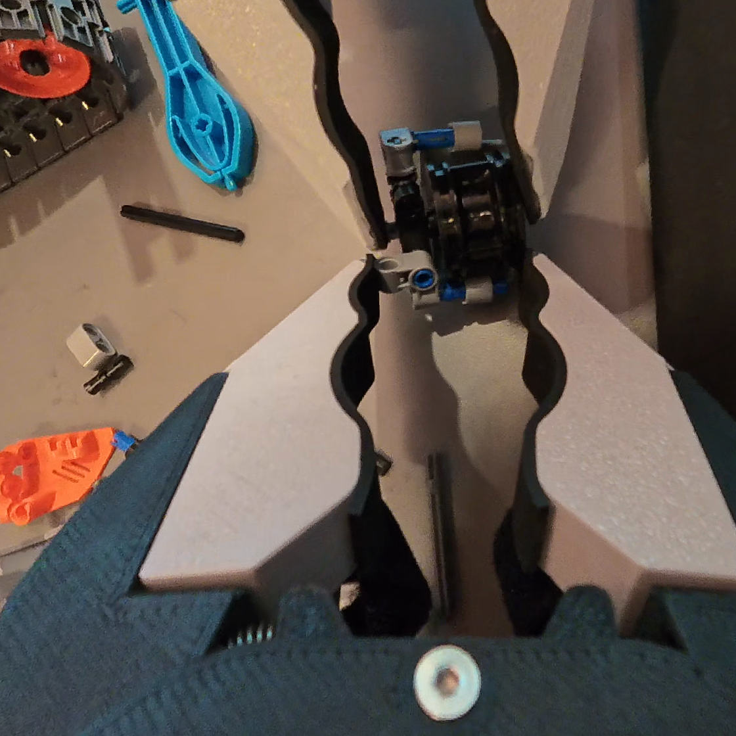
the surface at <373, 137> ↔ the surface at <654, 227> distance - 3.6 in
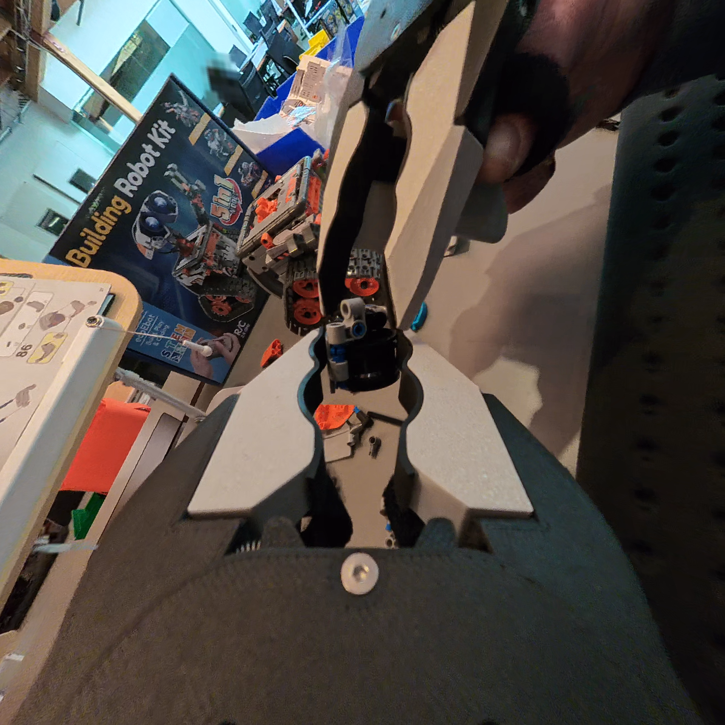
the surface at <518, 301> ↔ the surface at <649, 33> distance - 5.4 in
